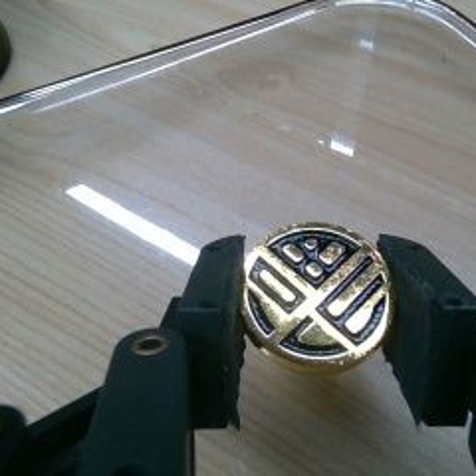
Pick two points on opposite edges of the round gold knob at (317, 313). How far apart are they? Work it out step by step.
True size ≈ 3.1 cm
Edge pixels: (315, 372), (321, 225)
Size in pixels = √((321 − 315)² + (372 − 225)²) = 147 px
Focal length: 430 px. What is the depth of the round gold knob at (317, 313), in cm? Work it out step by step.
Distance from the camera = focal length × true size / size in pixels = 430 × 3.1 / 147 = 9.1 cm
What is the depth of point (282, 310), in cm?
8.6
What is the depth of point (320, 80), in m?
0.186
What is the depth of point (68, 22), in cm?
21.3
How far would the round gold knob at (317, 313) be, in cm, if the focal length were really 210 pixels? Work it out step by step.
Distance from the camera = focal length × true size / size in pixels = 210 × 3.1 / 147 = 4.4 cm
